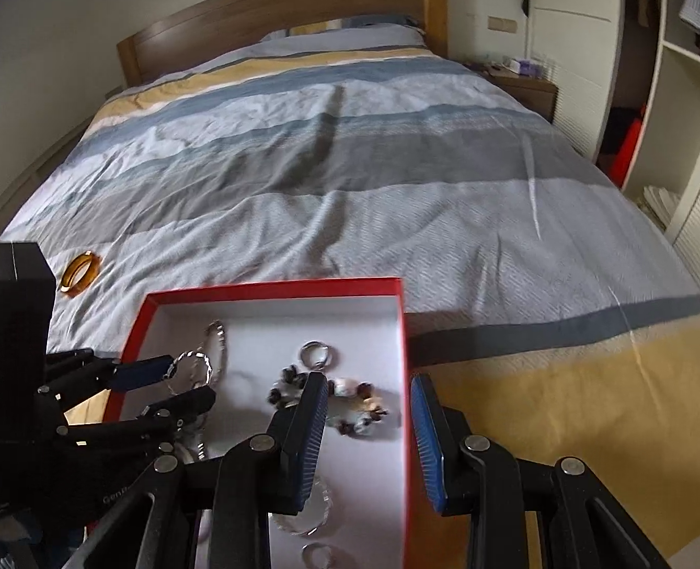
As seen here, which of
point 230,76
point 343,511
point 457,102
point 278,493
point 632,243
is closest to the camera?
point 278,493

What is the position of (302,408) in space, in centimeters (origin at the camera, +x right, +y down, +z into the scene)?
(-1.5, 3.8, 9.5)

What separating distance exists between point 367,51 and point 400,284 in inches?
49.32

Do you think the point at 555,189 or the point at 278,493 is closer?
the point at 278,493

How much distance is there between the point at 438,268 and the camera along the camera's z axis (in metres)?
0.238

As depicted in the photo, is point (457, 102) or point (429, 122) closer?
point (429, 122)

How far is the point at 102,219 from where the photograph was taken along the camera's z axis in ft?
1.363

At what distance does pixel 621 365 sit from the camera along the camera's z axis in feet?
0.525

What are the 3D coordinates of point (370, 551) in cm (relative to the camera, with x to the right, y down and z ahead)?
(0.9, 14.4, 13.0)

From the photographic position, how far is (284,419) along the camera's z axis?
0.089 metres

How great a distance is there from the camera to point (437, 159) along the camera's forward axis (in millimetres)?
357

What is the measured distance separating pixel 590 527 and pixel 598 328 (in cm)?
19.5

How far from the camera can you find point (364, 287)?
20.6cm

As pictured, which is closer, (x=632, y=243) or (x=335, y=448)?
(x=335, y=448)

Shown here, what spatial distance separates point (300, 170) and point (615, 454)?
0.406 meters

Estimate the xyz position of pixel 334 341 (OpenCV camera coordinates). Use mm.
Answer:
(-10, 39, 218)

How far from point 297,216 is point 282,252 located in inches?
1.92

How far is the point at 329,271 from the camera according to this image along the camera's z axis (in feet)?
0.840

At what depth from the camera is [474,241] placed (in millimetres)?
253

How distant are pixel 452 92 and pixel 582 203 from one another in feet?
1.377

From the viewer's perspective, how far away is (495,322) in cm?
20.2

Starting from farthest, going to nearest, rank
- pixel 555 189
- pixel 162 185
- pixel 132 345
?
1. pixel 162 185
2. pixel 555 189
3. pixel 132 345

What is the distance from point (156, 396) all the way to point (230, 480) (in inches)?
7.62
